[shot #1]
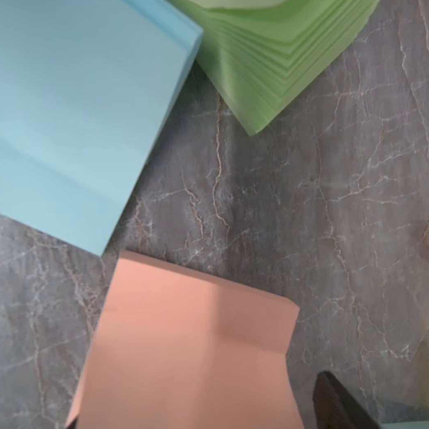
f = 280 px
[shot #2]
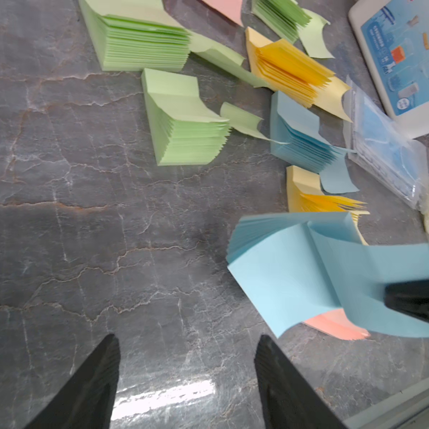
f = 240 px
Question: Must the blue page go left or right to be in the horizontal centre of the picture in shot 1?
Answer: right

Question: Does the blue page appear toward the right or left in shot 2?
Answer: right

